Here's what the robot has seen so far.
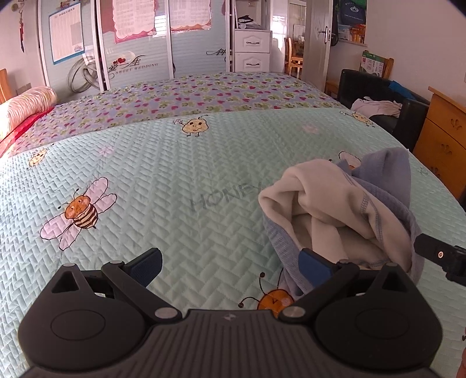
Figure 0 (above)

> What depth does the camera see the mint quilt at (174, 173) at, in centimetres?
40.5
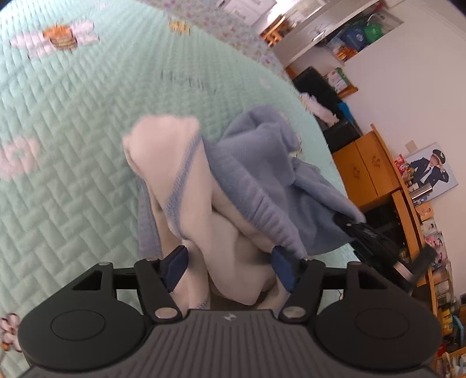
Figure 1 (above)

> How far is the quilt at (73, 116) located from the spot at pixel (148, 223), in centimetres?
15.3
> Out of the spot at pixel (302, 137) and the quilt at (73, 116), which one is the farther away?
spot at pixel (302, 137)
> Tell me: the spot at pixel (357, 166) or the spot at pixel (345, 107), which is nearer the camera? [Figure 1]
spot at pixel (357, 166)
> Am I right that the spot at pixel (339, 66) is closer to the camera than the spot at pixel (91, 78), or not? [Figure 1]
No
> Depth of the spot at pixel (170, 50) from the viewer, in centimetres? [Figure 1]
36.9
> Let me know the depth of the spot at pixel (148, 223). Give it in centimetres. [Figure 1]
19.2
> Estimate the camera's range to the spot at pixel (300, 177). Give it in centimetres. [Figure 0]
21.2
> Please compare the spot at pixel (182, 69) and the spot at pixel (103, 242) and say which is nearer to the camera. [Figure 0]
spot at pixel (103, 242)
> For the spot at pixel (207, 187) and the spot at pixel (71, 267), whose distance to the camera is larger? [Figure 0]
spot at pixel (207, 187)
